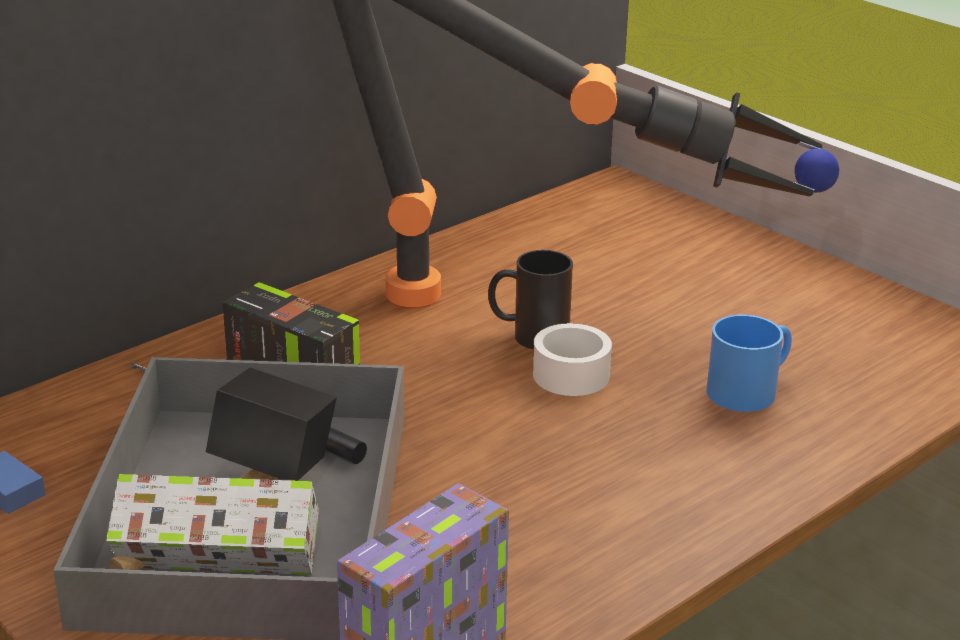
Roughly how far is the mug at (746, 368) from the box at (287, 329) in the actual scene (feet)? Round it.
2

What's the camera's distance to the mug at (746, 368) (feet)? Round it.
6

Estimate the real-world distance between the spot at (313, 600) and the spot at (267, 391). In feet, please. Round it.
1

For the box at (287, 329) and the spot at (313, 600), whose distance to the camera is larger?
box at (287, 329)

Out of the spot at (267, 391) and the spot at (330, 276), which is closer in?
spot at (267, 391)

